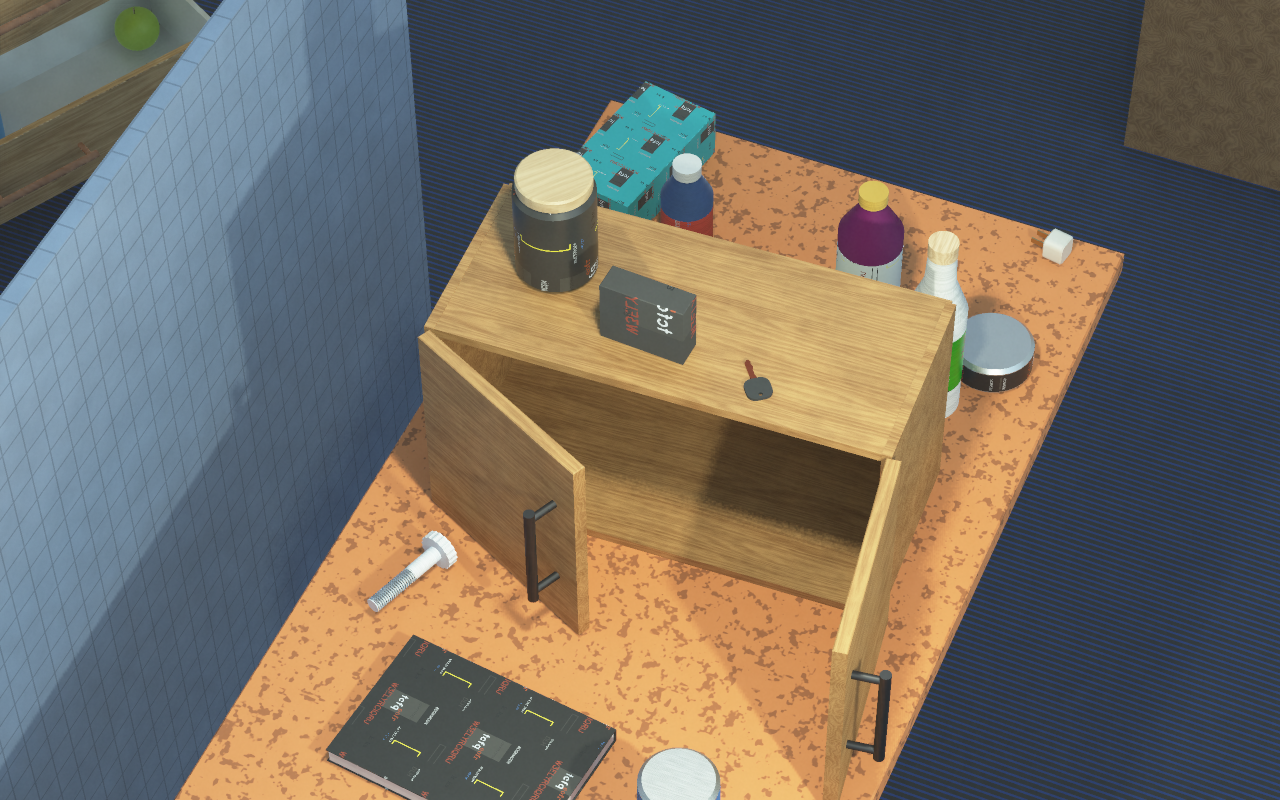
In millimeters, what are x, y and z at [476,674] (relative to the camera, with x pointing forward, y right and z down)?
(3085, -154, 258)

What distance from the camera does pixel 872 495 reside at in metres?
3.233

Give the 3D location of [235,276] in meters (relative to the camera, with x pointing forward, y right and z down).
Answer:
(3.437, -0.424, -0.129)

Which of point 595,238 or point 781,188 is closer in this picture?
point 595,238

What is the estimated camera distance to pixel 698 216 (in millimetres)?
3371

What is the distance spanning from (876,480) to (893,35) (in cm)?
189.0

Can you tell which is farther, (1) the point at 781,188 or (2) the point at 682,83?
(2) the point at 682,83

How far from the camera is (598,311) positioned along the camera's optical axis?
3.077m

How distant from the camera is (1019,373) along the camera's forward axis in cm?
331.7

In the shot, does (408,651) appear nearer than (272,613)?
Yes

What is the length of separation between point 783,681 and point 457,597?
1.075 feet

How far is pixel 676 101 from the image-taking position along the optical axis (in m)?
3.524

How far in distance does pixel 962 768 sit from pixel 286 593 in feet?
2.956

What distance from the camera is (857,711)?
118.55 inches

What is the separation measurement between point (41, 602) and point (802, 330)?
805mm

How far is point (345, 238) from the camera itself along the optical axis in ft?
12.130

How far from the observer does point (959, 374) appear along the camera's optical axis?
3.276 meters

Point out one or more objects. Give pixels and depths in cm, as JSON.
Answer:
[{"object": "plug", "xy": [1055, 245], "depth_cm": 342.9}, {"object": "bolt", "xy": [417, 568], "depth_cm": 315.8}]
